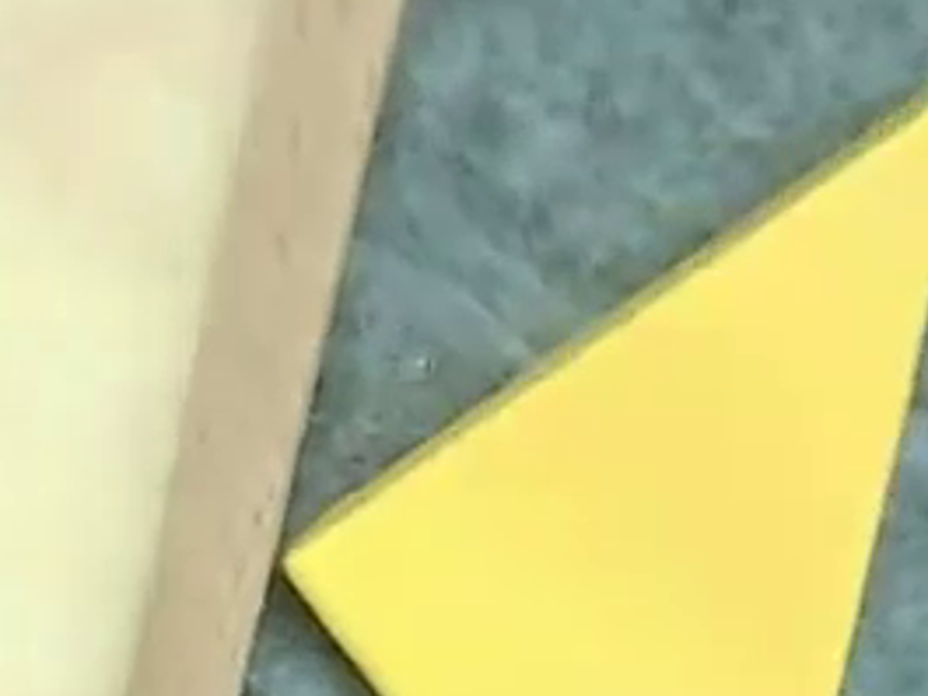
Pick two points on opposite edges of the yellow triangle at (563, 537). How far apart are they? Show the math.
Actual size ~ 4.3 cm
Opposite edges: (363, 489), (860, 609)
Apparent size = sqrt((860 - 363)**2 + (609 - 489)**2) = 511 px
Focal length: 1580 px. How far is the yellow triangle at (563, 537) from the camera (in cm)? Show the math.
Distance from the camera = focal length * actual size / apparent size = 1580 * 4.3 / 511 = 13.3 cm
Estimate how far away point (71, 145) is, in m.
0.133
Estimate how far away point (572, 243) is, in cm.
13.5
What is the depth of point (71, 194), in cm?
13.4
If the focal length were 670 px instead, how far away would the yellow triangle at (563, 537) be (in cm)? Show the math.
Distance from the camera = focal length * actual size / apparent size = 670 * 4.3 / 511 = 5.6 cm
